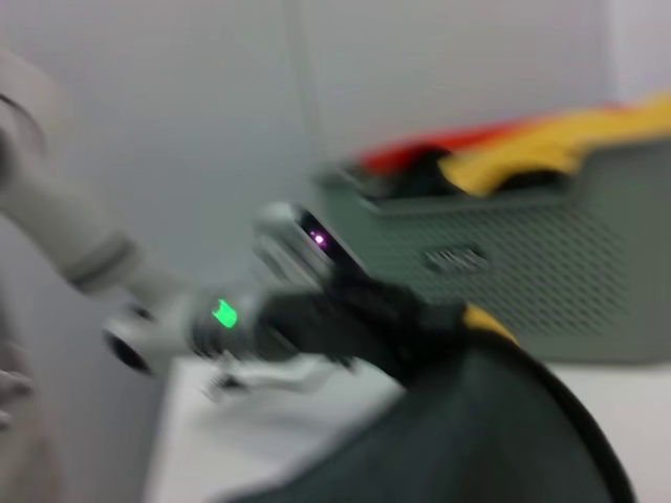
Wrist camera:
Seen from the camera, point x=611, y=165 lies at a depth of 461 mm.
Along the camera's viewing axis, point x=519, y=333 is 545 mm out.
Point x=649, y=263 appears at a camera distance of 480 mm.
From the camera's viewpoint, the farther of point x=560, y=275 and point x=203, y=77 is point x=203, y=77.
In this image, the depth of point x=479, y=19 is roughly 788 mm.
The camera's distance to point x=166, y=215 comes out to 763 mm.
The Euclidean distance from point x=519, y=333 to point x=166, y=215 measures 439 mm.
